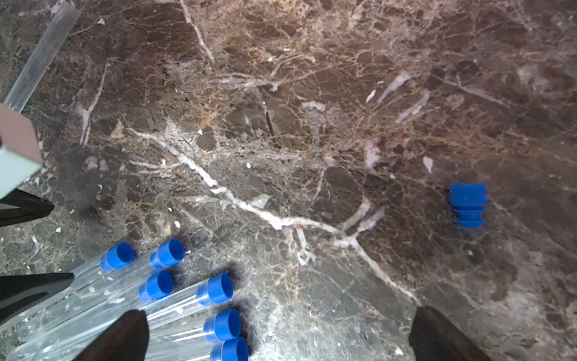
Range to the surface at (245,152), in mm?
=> In camera coordinates, the surface at (245,152) has a depth of 198 millimetres.
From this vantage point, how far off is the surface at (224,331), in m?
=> The surface at (224,331) appears at a camera distance of 0.178 metres.
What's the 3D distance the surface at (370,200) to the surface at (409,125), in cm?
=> Measured point to point, the surface at (370,200) and the surface at (409,125) are 4.7 centimetres apart.
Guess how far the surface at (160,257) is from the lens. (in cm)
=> The distance from the camera to the surface at (160,257) is 19.3 centimetres.
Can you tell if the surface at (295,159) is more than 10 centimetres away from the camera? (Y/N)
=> Y
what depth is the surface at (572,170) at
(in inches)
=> In this image, the depth of the surface at (572,170) is roughly 5.9 inches.
